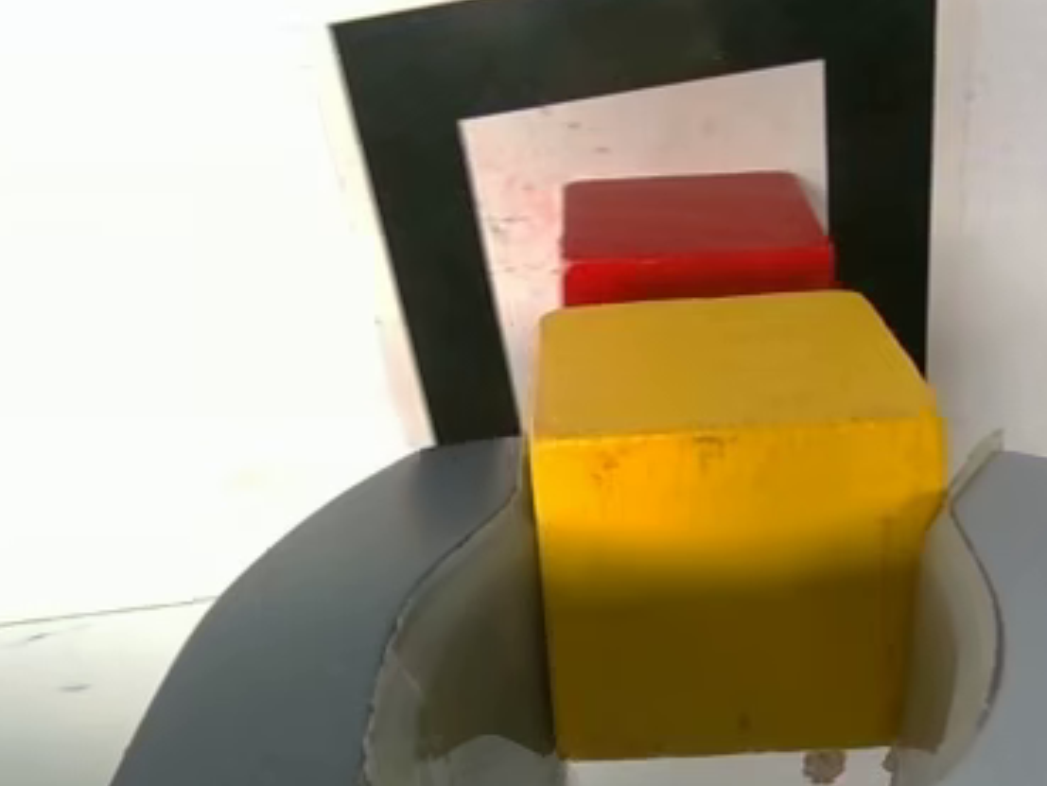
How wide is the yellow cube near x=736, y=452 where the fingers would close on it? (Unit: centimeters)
3.7
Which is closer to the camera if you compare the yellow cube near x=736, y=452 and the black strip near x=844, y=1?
yellow cube
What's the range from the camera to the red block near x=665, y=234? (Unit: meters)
0.166
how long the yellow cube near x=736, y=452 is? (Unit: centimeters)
5.2
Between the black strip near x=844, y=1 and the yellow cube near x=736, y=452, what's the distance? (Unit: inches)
4.4
